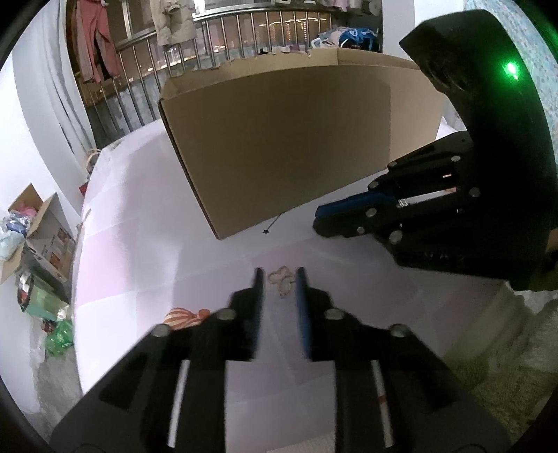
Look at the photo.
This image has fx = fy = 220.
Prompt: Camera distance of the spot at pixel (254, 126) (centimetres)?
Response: Somewhere near 11.3 centimetres.

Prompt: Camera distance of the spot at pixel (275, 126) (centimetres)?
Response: Somewhere near 11.9 centimetres.

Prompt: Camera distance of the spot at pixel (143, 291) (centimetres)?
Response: Somewhere near 13.9 centimetres.

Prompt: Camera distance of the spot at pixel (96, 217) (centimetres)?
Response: Somewhere near 21.0 centimetres.

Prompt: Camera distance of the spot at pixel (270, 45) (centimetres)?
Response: Somewhere near 167.1 centimetres.

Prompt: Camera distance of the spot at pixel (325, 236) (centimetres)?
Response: Somewhere near 15.6 centimetres.

